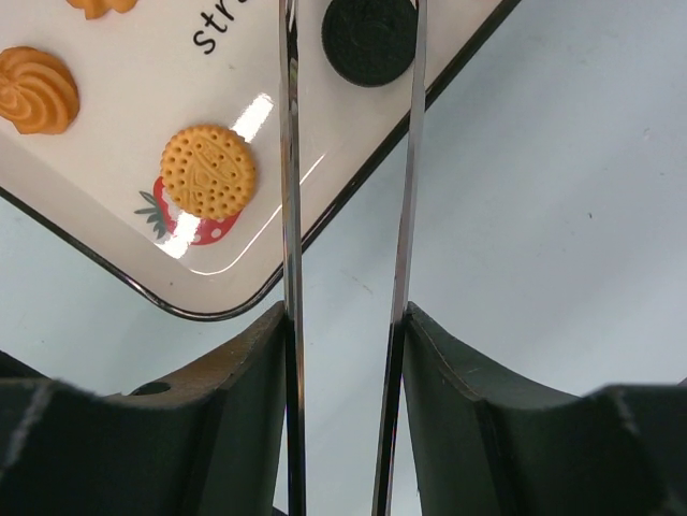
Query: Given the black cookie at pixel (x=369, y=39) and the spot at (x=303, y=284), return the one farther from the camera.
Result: spot at (x=303, y=284)
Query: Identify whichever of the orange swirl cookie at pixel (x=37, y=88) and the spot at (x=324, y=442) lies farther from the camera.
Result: spot at (x=324, y=442)
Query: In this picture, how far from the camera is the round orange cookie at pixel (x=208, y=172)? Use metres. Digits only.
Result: 0.214
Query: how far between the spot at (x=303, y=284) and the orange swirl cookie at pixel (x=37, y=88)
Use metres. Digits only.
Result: 0.165
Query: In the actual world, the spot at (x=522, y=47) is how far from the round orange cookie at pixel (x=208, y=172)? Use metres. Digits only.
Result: 0.171
